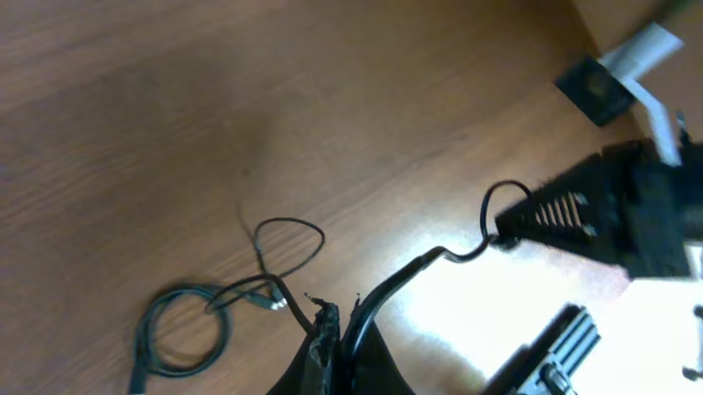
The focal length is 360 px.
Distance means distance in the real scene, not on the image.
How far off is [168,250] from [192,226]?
0.034 meters

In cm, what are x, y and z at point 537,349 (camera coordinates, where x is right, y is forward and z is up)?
(27.3, 52.1, -22.3)

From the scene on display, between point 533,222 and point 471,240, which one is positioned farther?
point 471,240

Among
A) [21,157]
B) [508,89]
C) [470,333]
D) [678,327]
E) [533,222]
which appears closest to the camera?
[533,222]

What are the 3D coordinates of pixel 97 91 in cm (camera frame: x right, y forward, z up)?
(-26.4, 36.5, 11.0)

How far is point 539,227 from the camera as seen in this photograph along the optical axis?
0.785ft

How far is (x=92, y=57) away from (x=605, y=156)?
467mm

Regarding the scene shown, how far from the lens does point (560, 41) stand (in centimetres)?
62.8

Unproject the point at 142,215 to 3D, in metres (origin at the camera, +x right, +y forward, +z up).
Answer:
(-0.217, 0.366, -0.018)

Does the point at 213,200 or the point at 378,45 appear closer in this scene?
the point at 213,200

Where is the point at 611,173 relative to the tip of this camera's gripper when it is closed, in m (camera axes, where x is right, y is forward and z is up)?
(0.149, 0.107, 0.048)

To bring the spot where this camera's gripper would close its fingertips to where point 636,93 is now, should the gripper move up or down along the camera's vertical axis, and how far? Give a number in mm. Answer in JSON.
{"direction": "up", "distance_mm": 91}

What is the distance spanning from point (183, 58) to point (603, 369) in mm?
758

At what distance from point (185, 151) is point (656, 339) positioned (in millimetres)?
818

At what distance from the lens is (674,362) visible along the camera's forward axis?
25.02 inches

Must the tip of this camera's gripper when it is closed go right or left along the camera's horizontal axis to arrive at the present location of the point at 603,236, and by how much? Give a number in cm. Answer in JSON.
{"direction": "right", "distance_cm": 14.7}

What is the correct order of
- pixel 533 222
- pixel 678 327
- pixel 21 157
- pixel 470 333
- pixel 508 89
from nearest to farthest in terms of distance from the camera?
pixel 533 222, pixel 21 157, pixel 470 333, pixel 508 89, pixel 678 327

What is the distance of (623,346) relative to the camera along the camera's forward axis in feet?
1.950

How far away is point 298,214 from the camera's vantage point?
424mm

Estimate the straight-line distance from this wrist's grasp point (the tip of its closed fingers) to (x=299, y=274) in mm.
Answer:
331

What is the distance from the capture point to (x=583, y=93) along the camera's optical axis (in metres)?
0.207

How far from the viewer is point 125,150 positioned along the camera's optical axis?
0.368 metres

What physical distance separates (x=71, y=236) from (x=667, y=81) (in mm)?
887

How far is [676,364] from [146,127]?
0.921 m

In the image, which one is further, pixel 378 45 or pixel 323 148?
pixel 378 45

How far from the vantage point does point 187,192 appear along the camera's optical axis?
0.384m

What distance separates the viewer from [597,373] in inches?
22.25
